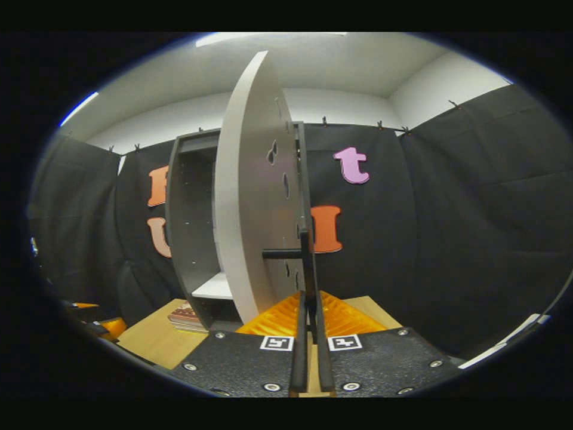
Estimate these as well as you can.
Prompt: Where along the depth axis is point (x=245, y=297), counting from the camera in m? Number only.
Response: 0.108

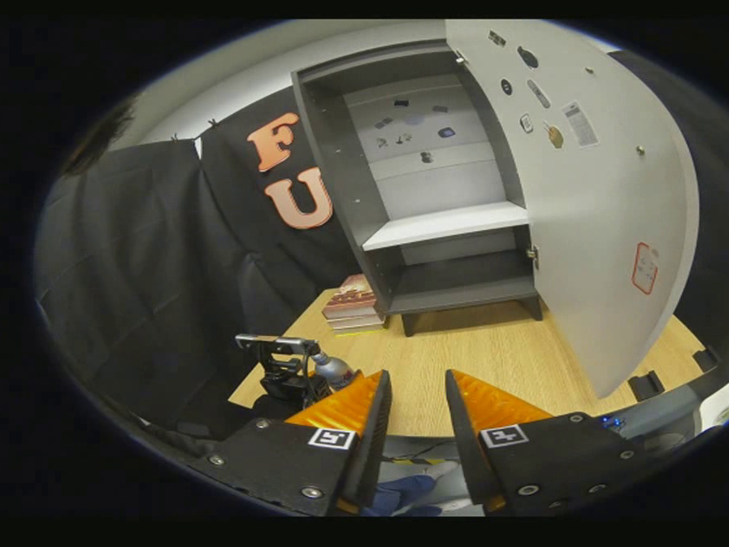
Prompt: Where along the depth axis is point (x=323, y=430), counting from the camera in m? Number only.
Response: 0.077

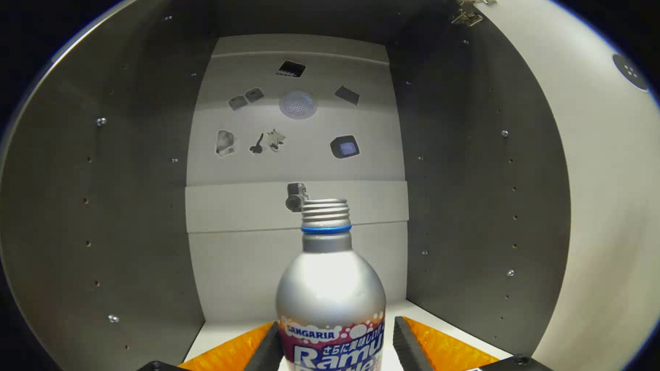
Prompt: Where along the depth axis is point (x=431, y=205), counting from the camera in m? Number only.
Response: 0.336

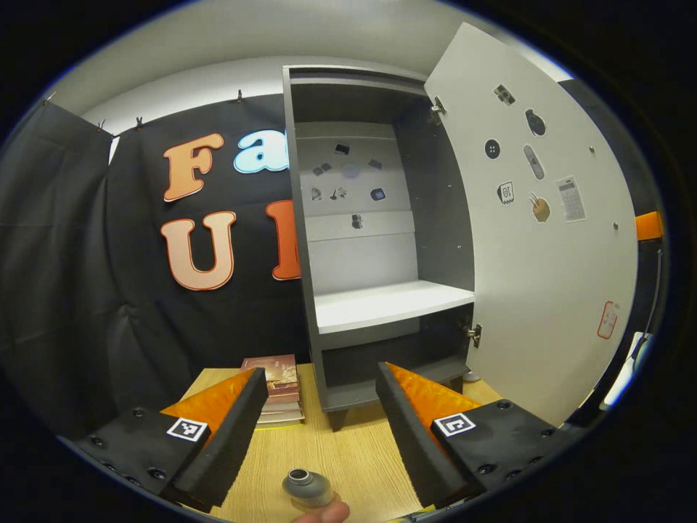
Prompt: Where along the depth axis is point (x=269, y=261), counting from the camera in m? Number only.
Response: 0.835

